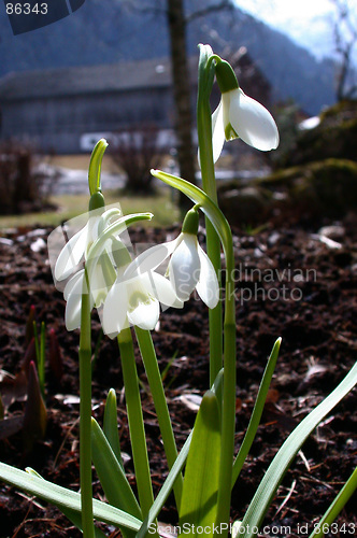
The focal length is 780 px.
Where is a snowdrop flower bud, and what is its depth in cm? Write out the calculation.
Position in the image: (240, 116)
Opposite edges: (217, 57), (262, 151)
Apparent size = √((262 − 217)² + (151 − 57)²) = 104 px
Actual size ≈ 3.0 cm
Distance = focal length × actual size / apparent size = 780 × 3.0 / 104 = 22.5 cm
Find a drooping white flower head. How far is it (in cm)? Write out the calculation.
Position in the image: (80, 258)
Opposite edges: (68, 329), (102, 208)
Apparent size = √((102 − 68)² + (329 − 208)²) = 126 px
Actual size ≈ 3.5 cm
Distance = focal length × actual size / apparent size = 780 × 3.5 / 126 = 21.7 cm
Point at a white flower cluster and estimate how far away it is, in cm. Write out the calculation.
Position in the image: (130, 277)
Opposite edges: (53, 270), (216, 281)
Apparent size = √((216 − 53)² + (281 − 270)²) = 163 px
Actual size ≈ 4.4 cm
Distance = focal length × actual size / apparent size = 780 × 4.4 / 163 = 21.1 cm
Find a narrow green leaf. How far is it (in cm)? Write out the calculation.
Position in the image: (256, 412)
Opposite edges: (232, 486), (280, 338)
Apparent size = √((280 − 232)² + (486 − 338)²) = 156 px
Actual size ≈ 4.9 cm
Distance = focal length × actual size / apparent size = 780 × 4.9 / 156 = 24.5 cm
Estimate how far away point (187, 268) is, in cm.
20.4
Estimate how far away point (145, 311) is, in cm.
21.2
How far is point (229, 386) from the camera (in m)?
0.207
